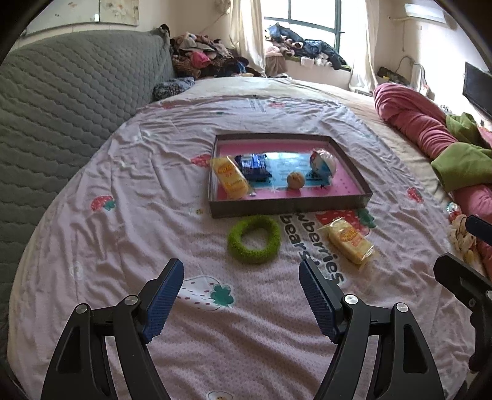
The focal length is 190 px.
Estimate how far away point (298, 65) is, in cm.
201.7
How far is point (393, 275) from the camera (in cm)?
20.5
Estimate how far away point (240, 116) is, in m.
0.572
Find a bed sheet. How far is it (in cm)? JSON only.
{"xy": [134, 210], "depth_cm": 30.8}
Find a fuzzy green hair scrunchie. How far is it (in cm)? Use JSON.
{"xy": [248, 256], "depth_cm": 24.0}
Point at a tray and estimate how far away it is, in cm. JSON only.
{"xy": [231, 143], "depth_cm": 45.1}
